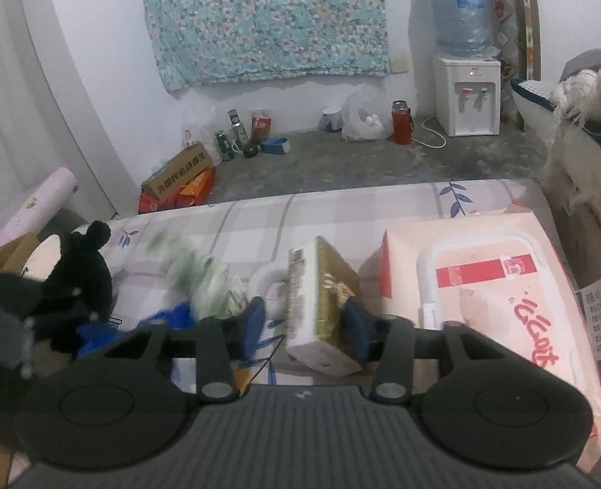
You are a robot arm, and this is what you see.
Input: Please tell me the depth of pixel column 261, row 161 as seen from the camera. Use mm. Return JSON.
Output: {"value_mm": 1325}
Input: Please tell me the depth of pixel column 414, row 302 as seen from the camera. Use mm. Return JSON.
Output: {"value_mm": 147}
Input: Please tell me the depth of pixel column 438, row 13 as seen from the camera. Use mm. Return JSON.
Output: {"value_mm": 828}
